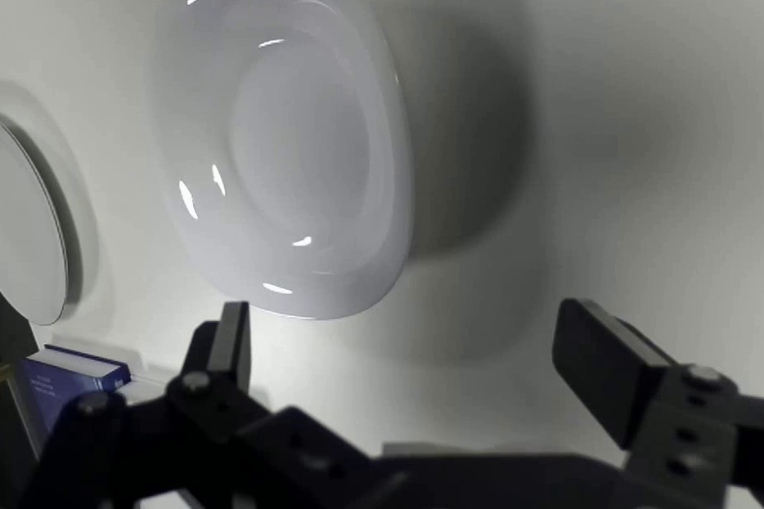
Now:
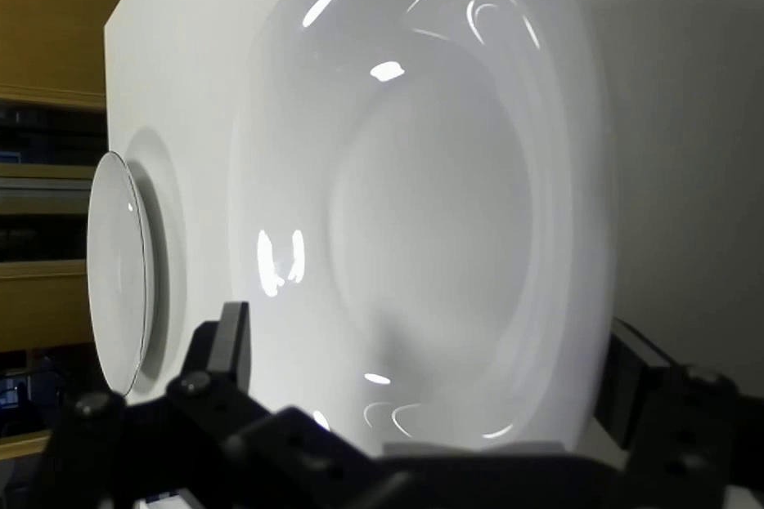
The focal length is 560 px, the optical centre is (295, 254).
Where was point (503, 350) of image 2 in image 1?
[364, 210]
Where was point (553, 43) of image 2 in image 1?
[365, 38]
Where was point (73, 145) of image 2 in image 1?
out of view
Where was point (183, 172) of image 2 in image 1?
[65, 121]
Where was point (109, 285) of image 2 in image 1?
out of view
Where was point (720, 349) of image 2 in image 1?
[462, 185]
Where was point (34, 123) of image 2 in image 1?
out of view
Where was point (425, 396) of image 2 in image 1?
[323, 248]
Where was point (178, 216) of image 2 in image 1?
[69, 160]
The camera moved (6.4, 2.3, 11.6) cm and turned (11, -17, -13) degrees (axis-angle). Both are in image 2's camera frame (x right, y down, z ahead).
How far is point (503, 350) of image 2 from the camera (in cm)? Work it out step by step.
In image 1: (364, 210)
Lens distortion: small
With the camera's turn undone = (364, 210) rotated by (-11, 17, 13) degrees = (541, 357)
Disparity in x = 541 - 503 = 38 px
Pixels from centre = 541 - 295 = 246 px
Depth = (focal length · move right - pixels from centre · move ahead) / disparity = (560 · 6.4 - 246 · 11.6) / 38 = (3584 - 2853.6) / 38 = 730.4 / 38 = 19.2 cm
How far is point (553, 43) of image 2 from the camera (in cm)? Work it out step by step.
In image 1: (365, 38)
Lens distortion: small
With the camera's turn undone = (365, 38) rotated by (-11, 17, 13) degrees = (575, 181)
Disparity in y = 181 - 43 = 138 px
Pixels from centre = 181 - 254 = -73 px
Depth = (focal length · move down - pixels from centre · move ahead) / disparity = (560 · 2.3 - (-73) · 11.6) / 138 = (1288 - (-846.8)) / 138 = 2134.8 / 138 = 15.5 cm
